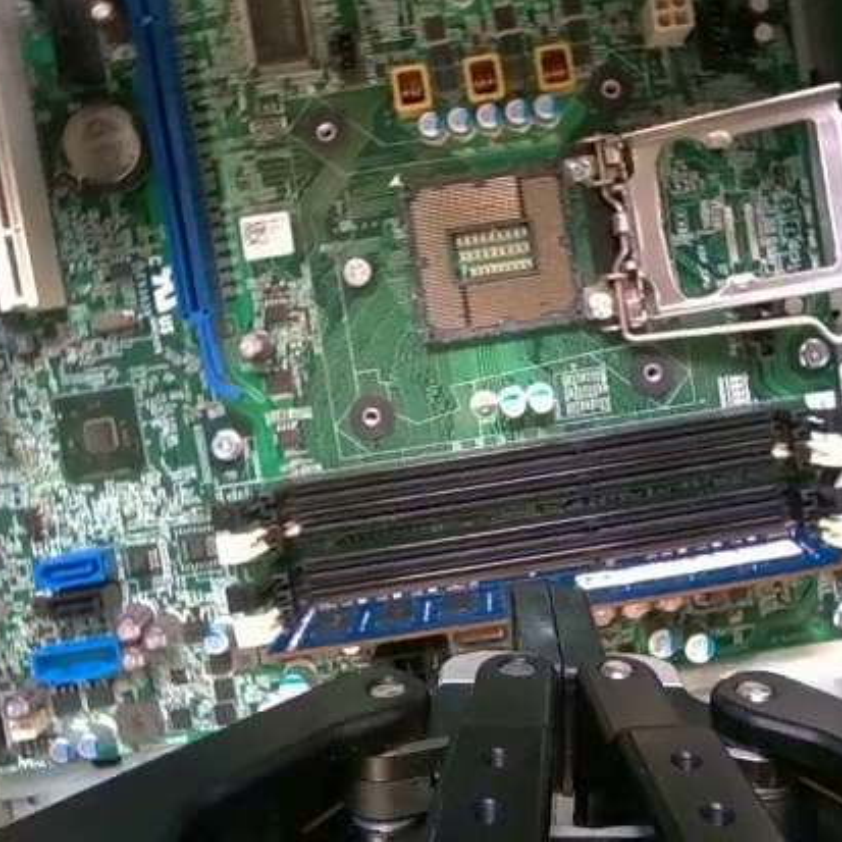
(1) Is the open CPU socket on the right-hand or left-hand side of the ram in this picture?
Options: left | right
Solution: left
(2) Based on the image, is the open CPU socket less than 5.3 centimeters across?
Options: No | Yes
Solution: Yes
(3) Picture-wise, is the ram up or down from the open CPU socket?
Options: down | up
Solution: down
